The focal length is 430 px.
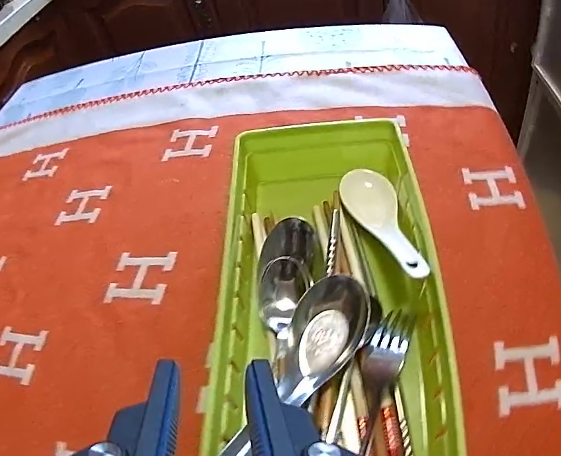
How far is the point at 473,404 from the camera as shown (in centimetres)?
20.5

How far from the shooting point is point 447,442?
166 mm

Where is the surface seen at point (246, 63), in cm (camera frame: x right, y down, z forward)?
(-3.5, -19.7, 48.0)

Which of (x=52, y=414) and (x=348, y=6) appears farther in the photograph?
(x=348, y=6)

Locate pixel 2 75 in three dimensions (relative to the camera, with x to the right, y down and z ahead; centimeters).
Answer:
(-51.5, -30.8, 64.5)

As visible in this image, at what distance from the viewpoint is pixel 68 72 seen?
1.911ft

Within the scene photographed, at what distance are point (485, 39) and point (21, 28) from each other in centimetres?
100.3

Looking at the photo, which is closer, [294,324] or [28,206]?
[294,324]

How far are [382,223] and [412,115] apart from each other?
0.484ft

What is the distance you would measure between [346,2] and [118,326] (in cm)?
82.1

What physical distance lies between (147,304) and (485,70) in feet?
3.146

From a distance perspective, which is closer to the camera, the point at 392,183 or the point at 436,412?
the point at 436,412

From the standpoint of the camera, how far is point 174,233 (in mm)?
316

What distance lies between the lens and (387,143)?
0.995ft

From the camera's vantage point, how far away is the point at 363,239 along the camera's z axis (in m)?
0.281

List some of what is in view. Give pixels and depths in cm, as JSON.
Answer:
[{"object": "fork", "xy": [387, 346], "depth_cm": 21.4}, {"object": "green tray", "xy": [444, 338], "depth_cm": 18.9}, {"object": "white ceramic spoon", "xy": [375, 208], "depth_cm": 28.6}]

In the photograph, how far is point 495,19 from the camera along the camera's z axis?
787mm

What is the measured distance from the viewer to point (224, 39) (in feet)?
1.761
